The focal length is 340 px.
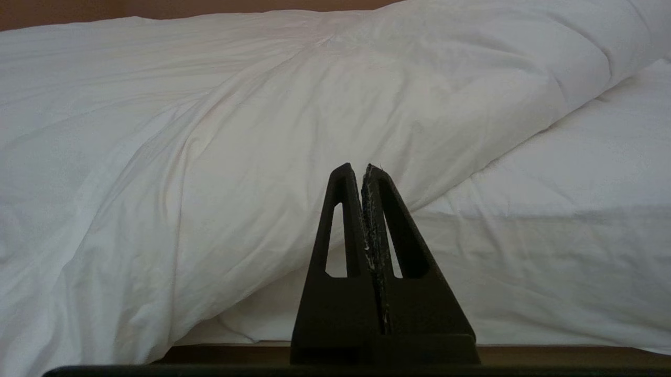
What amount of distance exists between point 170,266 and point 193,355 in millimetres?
231

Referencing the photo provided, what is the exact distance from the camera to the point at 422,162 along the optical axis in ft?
1.253

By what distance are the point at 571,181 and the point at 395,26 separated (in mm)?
413

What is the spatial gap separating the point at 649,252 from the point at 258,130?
47.9cm

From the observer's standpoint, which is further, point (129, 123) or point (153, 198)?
point (129, 123)

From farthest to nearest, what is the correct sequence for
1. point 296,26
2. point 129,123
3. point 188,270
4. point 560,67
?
point 296,26
point 560,67
point 129,123
point 188,270

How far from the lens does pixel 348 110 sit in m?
0.406

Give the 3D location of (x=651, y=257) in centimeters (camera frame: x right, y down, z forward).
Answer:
(37.1, 8.2, 39.8)

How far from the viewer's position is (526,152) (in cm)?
44.9

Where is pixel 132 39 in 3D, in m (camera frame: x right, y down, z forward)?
(-0.540, -0.396, 0.893)

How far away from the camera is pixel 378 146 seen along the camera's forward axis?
1.219 feet

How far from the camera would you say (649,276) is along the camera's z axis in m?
0.408

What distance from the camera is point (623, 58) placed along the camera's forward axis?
0.530 metres

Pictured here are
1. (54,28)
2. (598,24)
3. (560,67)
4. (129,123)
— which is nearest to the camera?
(129,123)

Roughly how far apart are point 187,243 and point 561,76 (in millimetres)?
519

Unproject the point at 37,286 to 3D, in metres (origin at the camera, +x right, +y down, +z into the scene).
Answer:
(-0.300, 0.098, 0.339)

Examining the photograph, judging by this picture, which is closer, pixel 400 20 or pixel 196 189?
pixel 196 189

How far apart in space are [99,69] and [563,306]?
2.749 ft

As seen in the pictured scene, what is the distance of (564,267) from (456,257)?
0.133m

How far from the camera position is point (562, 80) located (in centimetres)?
46.7

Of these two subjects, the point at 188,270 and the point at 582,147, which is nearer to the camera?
the point at 188,270

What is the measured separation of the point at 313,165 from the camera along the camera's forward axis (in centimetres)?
36.2

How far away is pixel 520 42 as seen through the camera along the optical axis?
19.19 inches
